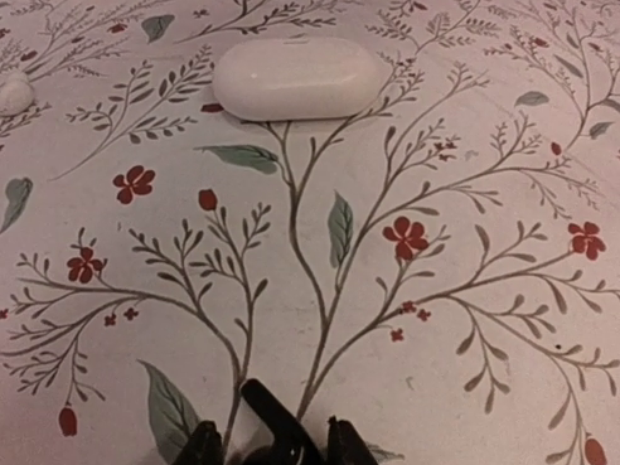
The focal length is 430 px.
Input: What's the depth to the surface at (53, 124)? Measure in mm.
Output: Approximately 162 millimeters.
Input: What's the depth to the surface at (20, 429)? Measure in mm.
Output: Approximately 92 millimeters.
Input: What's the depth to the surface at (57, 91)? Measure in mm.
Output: Approximately 176 millimeters.
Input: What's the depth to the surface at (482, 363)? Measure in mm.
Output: Approximately 113 millimeters.
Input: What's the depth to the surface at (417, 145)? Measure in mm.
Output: Approximately 162 millimeters.
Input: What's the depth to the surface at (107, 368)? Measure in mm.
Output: Approximately 105 millimeters.
